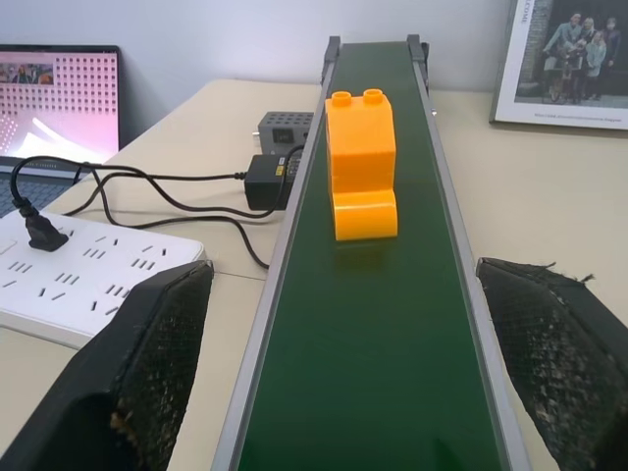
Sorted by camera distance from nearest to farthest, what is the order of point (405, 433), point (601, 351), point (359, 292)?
1. point (601, 351)
2. point (405, 433)
3. point (359, 292)

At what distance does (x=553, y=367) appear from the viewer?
7.0cm

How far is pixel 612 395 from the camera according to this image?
60 millimetres

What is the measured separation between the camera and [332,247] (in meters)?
0.198

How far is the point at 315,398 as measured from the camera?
13.9cm

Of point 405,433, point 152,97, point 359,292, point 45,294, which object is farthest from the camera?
point 152,97

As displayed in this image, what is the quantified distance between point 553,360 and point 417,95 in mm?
340

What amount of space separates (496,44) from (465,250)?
44.9 cm

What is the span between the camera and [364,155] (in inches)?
7.03

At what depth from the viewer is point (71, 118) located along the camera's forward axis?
75.1 centimetres

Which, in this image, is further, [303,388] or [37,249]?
[37,249]

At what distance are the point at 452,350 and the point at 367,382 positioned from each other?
0.035 meters

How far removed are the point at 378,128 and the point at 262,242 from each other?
0.164m

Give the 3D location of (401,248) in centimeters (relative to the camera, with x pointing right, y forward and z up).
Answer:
(4.4, 19.4, -0.6)

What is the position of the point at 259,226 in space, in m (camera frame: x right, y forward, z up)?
(-0.047, 0.335, 0.010)

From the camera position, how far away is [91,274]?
0.873 ft

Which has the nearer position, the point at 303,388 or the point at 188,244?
the point at 303,388

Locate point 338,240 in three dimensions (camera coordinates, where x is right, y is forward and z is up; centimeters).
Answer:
(1.2, 20.1, -0.2)

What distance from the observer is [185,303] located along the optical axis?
0.082 metres

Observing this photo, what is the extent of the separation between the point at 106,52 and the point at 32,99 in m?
0.216

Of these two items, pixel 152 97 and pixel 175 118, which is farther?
pixel 152 97

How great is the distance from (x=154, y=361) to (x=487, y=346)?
0.122m

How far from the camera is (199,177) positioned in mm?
392
